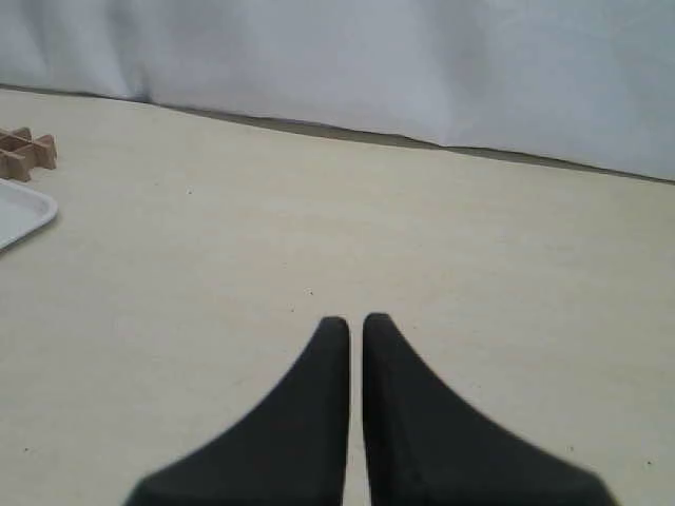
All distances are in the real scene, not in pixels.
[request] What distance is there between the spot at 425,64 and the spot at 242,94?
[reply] I'd say 23cm.
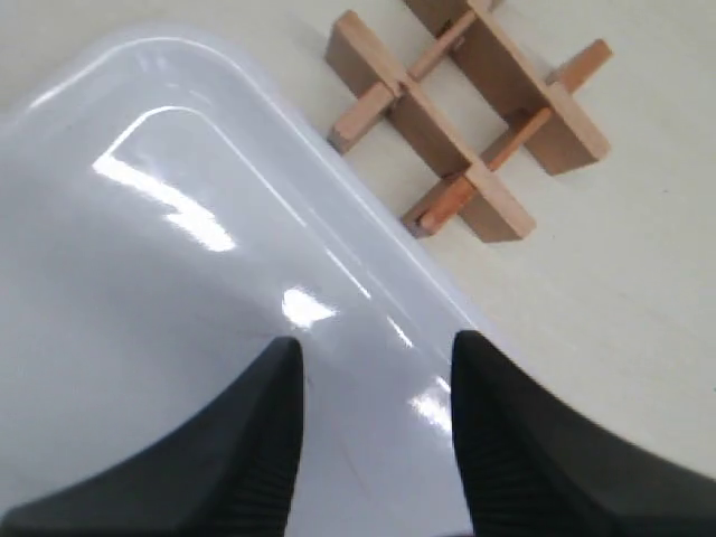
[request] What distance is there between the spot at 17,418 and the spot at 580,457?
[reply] I'd say 14cm.
